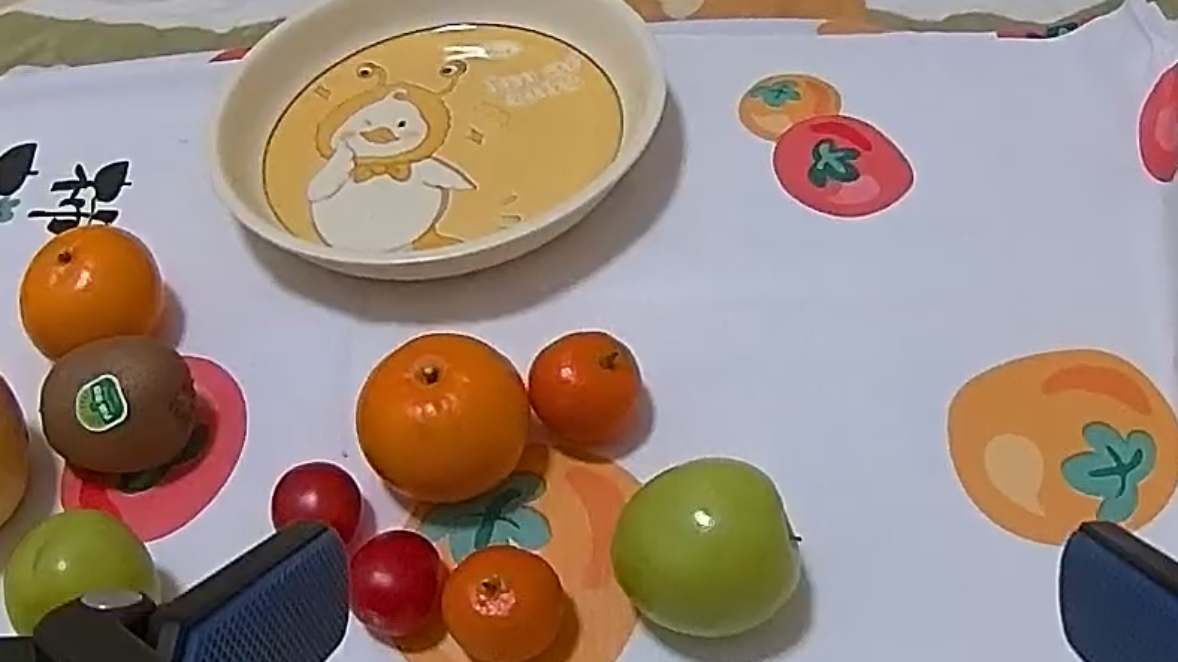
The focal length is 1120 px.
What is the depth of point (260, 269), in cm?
44.5
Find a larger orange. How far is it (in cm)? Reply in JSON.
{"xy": [93, 283], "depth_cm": 38.3}
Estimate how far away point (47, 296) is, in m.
0.380
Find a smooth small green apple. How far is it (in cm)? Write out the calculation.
Location: (698, 538)
Endpoints: (620, 584), (787, 519)
Apparent size = √((787 − 620)² + (584 − 519)²) = 179 px
Physical size ≈ 5.4 cm
Depth = focal length × physical size ÷ apparent size = 1120 × 5.4 ÷ 179 = 33.8 cm
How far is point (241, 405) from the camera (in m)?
0.400
